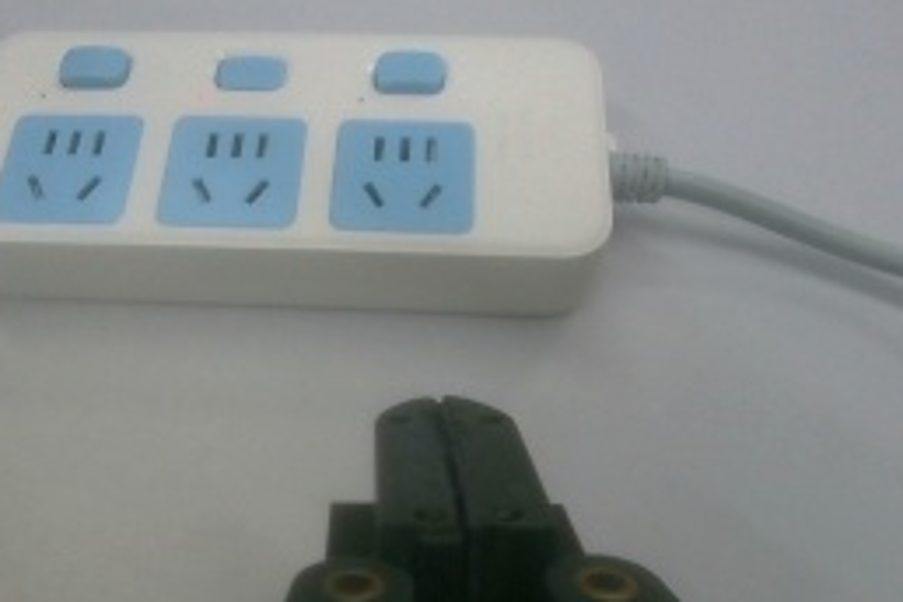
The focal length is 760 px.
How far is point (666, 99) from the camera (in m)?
0.23
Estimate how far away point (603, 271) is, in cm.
20.8
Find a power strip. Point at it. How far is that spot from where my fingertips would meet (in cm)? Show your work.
Where the fingertips would meet: pixel (429, 453), depth ~ 11.2 cm
Power strip: pixel (229, 169), depth ~ 18.8 cm
Ahead = object depth - fingertip depth = 18.8 - 11.2 = 7.6 cm
Right of the fingertips ~ -4.4 cm
Down from the fingertips ~ -6.6 cm
Distance = sqrt(ahead**2 + right**2 + down**2) = sqrt(7.6**2 + (-4.4)**2 + (-6.6)**2) = 11.0 cm
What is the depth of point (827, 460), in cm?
18.6
